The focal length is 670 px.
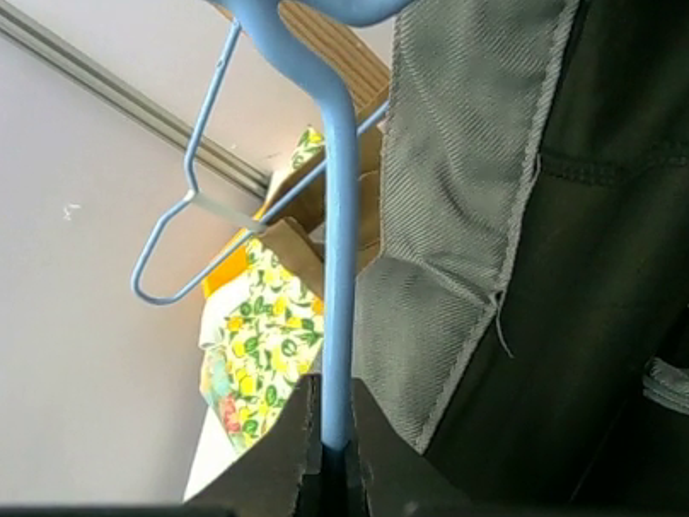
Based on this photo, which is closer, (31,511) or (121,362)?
(31,511)

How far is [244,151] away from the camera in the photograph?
107.7 centimetres

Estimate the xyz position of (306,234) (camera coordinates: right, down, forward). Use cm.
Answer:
(-2.2, -1.3, 39.2)

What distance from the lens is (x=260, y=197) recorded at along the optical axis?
1.146 meters

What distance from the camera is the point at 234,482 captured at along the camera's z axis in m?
0.085

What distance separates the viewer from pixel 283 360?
0.707 meters

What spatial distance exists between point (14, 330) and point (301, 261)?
58.9 centimetres

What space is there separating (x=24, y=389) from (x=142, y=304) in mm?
202

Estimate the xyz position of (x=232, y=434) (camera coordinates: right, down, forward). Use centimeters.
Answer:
(-13.7, 21.5, 80.3)

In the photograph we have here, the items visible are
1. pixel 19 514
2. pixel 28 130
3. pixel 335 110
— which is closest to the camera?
pixel 19 514

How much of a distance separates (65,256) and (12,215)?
0.083 m

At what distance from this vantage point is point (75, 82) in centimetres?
93.5

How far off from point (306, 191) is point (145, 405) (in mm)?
663

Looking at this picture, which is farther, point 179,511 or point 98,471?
point 98,471

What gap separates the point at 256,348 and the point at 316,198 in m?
0.429

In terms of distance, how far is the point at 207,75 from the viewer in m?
0.914

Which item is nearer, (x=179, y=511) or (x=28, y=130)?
(x=179, y=511)

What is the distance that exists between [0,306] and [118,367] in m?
0.178

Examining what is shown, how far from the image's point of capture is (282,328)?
2.358 feet

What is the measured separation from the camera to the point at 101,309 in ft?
3.009

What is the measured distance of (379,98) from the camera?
0.460 m

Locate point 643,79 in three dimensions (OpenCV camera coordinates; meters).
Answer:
(0.075, -0.045, 0.170)

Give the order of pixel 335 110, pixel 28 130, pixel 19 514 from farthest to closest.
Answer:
pixel 28 130 > pixel 335 110 > pixel 19 514
